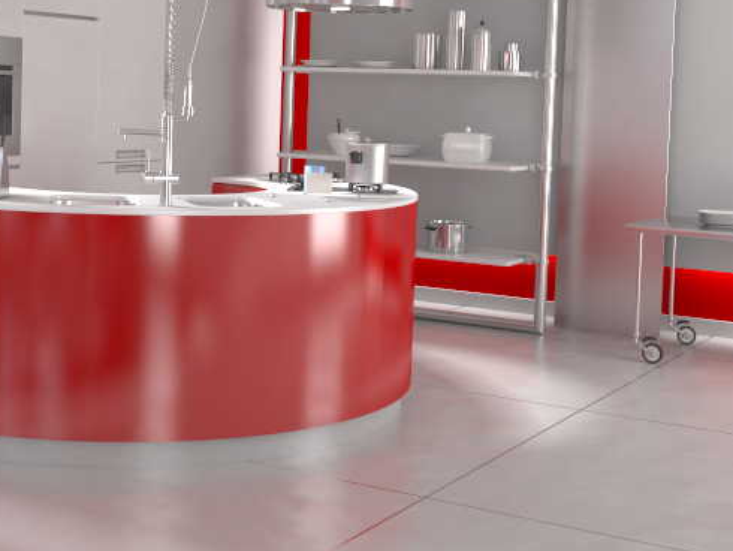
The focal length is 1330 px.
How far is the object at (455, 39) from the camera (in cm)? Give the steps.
Opposite edges: (456, 9), (454, 70)
Real size ≈ 34.3 cm
Apparent size = sqrt((456 - 454)^2 + (70 - 9)^2) = 61 px
Depth = focal length * real size / apparent size = 1330 * 34.3 / 61 = 747.9 cm
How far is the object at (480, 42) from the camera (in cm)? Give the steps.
Opposite edges: (481, 21), (481, 70)
Real size ≈ 27.1 cm
Apparent size = 70 - 21 = 49 px
Depth = focal length * real size / apparent size = 1330 * 27.1 / 49 = 735.6 cm
